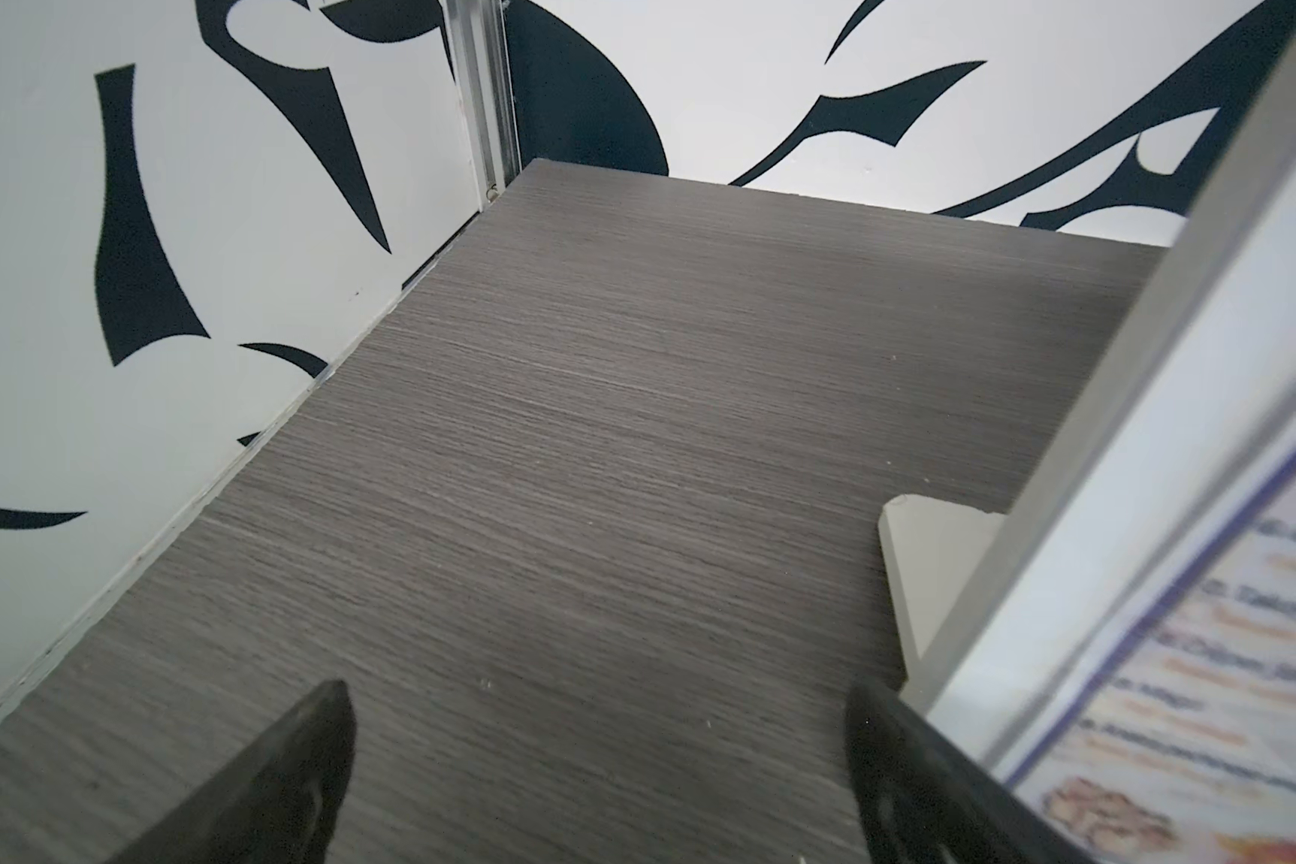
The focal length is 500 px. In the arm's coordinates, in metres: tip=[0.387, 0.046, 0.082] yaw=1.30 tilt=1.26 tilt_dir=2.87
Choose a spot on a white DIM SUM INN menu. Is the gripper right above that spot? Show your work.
White DIM SUM INN menu: pixel (1153, 762)
Going straight down, the gripper lands at: (590, 790)
Error right in the picture ≈ 0.109 m
Error up in the picture ≈ -0.007 m, ignoring height (the point only appears above the landing spot because of the viewpoint)
Picture right, in the arm's axes = (cos(yaw), sin(yaw)) = (cos(1.30), sin(1.30)) = (0.267, 0.964)
Picture up, in the arm's axes = (-sin(yaw), cos(yaw)) = (-0.964, 0.267)
Move = error right × picture right + error up × picture up = 0.109 × (0.267, 0.964) + (-0.007) × (-0.964, 0.267) = (0.036, 0.103) m
Goal = tip + move = (0.387, 0.046) + (0.036, 0.103) = (0.423, 0.149) m
Length of the move = √(0.036² + 0.103²) = 0.109 m
Lined up (within 0.02 m)? 0.109 ≥ 0.02, so no
